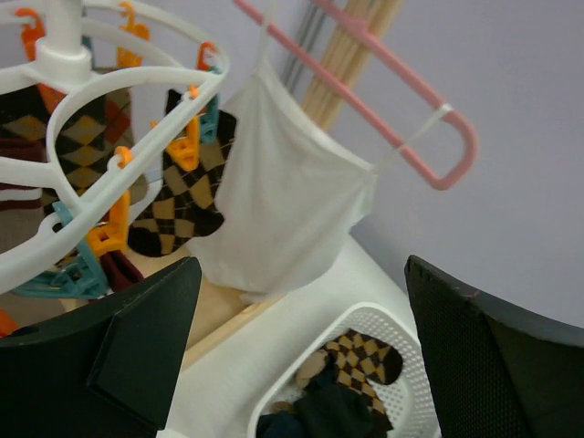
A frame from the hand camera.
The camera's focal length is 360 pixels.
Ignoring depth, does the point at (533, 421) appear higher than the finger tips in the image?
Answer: No.
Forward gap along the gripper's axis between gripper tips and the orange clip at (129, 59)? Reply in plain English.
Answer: Only counting the approach direction, the orange clip at (129, 59) is forward of the fingertip plane by 18.3 centimeters.
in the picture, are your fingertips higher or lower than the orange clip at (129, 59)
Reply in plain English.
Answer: In the picture, the fingertips appear lower than the orange clip at (129, 59).
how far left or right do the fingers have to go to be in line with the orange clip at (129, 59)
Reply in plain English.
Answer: The side-to-side move that centers the gripper on the orange clip at (129, 59) is 13.0 centimeters left.
